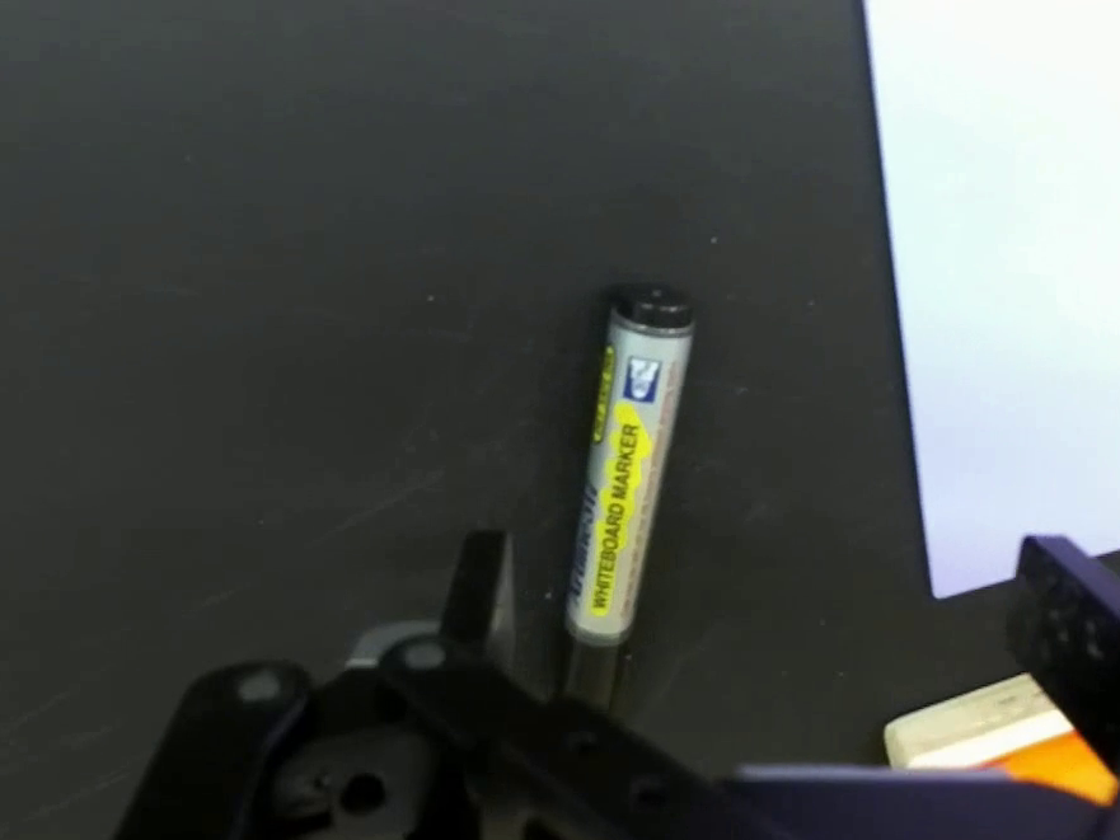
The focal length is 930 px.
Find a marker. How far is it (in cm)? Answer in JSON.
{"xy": [654, 322], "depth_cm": 20.1}
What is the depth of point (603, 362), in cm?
22.3
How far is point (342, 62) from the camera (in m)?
0.19
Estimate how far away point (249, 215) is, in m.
0.20
